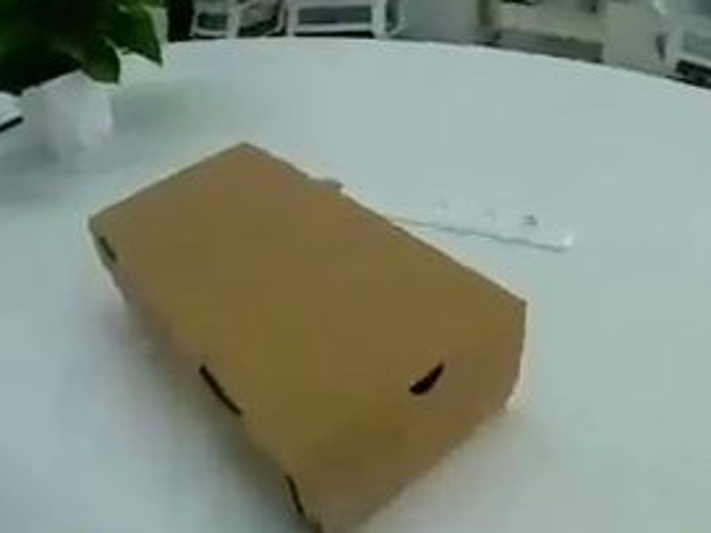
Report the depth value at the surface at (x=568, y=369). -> 36.6 centimetres.
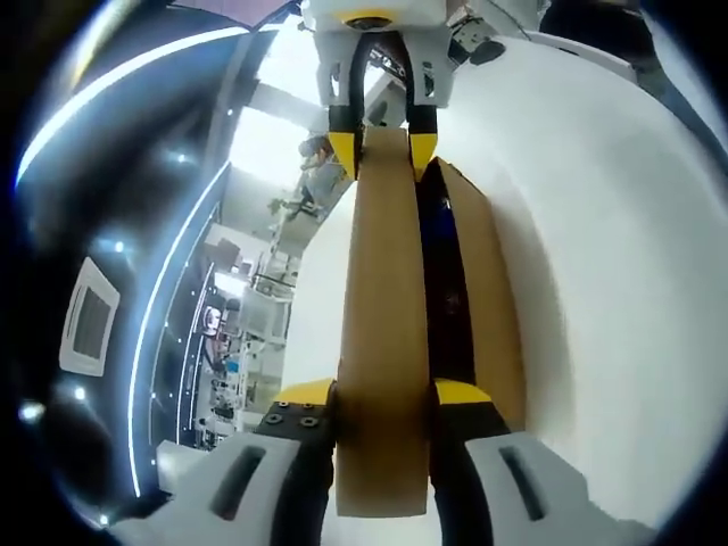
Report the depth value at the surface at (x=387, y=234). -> 14.1 centimetres.
